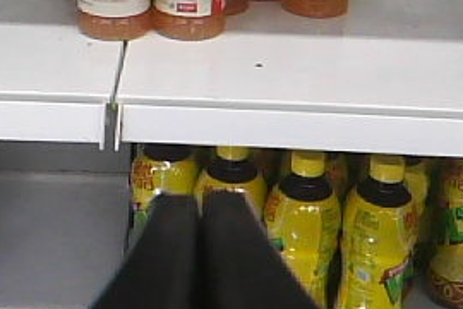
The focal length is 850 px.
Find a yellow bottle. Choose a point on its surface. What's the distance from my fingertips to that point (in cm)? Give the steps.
Where the fingertips would meet: at (194, 256), depth ~ 12.0 cm
Yellow bottle: at (230, 172), depth ~ 76.6 cm
Ahead = object depth - fingertip depth = 76.6 - 12.0 = 64.6 cm
Right of the fingertips ~ 3.4 cm
Down from the fingertips ~ 8.6 cm
Total distance = sqrt(ahead**2 + right**2 + down**2) = sqrt(64.6**2 + 3.4**2 + 8.6**2) = 65.3 cm
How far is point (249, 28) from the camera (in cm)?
76.4
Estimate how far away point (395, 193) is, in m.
0.740
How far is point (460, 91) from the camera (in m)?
0.663
